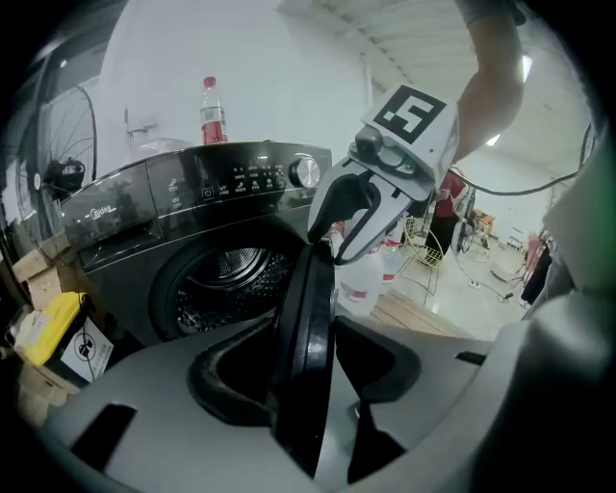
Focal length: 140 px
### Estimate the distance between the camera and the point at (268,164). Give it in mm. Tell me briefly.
The camera is 247mm from the point at (268,164).

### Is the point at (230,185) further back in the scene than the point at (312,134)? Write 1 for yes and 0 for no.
0

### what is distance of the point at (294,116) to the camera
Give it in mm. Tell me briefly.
Maybe 861mm.

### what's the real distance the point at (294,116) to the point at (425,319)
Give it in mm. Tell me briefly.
I get 1889mm.

